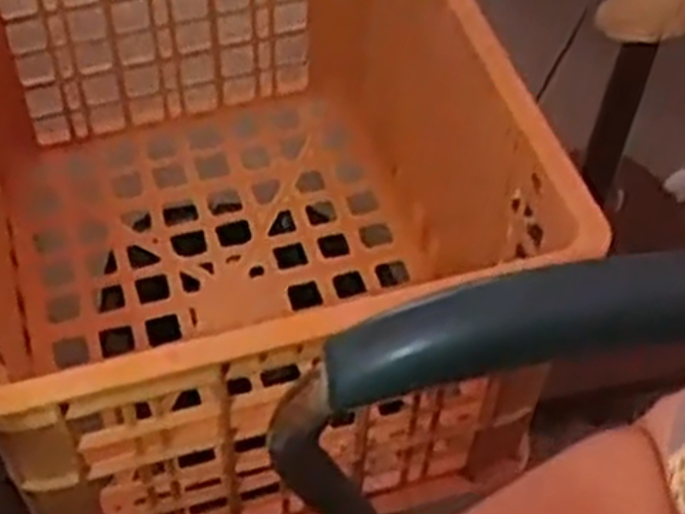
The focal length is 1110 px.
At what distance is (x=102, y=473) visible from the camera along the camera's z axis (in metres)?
0.668

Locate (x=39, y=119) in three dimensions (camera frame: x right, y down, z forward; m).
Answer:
(-0.281, -0.126, 1.007)

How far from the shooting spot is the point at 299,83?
1073 millimetres

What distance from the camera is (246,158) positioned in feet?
3.437

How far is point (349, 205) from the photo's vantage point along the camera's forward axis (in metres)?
1.029

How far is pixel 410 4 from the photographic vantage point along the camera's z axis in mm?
979

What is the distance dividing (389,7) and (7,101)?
1.128 ft

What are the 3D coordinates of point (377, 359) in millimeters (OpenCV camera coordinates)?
(13, 41, 447)

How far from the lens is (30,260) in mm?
935

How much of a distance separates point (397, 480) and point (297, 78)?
1.403 ft

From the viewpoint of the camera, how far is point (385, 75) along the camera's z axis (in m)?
1.048

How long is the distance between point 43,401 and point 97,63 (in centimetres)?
48.4

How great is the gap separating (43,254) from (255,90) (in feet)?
0.869

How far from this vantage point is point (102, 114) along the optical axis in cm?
102.8

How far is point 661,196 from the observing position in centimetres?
135.2

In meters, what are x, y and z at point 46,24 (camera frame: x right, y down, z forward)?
(-0.254, -0.198, 0.930)
